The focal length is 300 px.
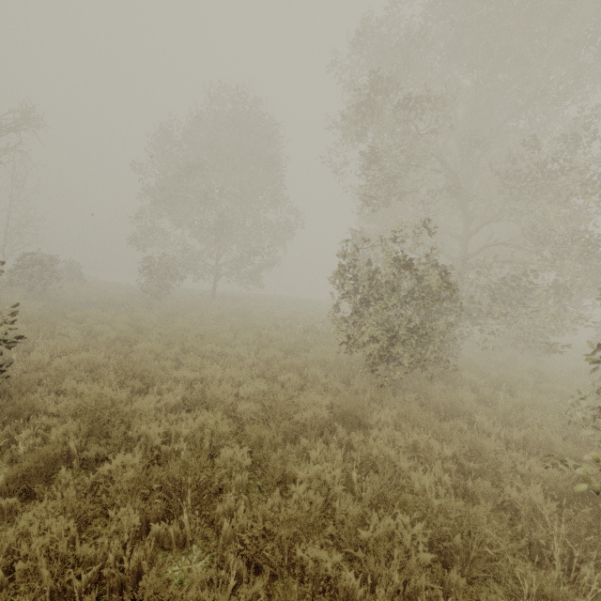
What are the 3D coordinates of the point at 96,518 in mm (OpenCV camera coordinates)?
(-2226, 2380, 3275)

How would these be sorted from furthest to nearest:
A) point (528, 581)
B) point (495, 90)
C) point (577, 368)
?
point (495, 90)
point (577, 368)
point (528, 581)

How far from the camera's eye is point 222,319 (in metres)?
14.8

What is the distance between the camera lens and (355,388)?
6910 mm

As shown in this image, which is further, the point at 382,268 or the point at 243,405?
the point at 382,268

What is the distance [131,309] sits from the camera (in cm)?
1391

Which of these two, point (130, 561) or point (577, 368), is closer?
point (130, 561)

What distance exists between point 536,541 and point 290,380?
472 cm

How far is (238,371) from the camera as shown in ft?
22.4

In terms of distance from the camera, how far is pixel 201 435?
4.41 metres

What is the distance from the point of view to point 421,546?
2682 mm

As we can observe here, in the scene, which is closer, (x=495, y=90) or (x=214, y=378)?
(x=214, y=378)

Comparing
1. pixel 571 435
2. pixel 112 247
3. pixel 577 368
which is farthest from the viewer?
pixel 112 247

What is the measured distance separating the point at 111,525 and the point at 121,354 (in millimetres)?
6004

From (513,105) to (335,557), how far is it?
20133mm

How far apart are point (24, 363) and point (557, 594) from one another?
9778 mm

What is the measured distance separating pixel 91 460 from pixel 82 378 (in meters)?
2.90

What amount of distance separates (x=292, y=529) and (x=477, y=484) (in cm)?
273

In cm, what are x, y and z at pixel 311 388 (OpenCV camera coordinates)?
(24, 196, 669)

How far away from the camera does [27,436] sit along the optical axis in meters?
4.28

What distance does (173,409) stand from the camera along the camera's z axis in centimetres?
573

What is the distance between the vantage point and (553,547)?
10.2ft

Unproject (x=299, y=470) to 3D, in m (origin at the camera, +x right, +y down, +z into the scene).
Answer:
(-0.02, 2.24, 3.97)
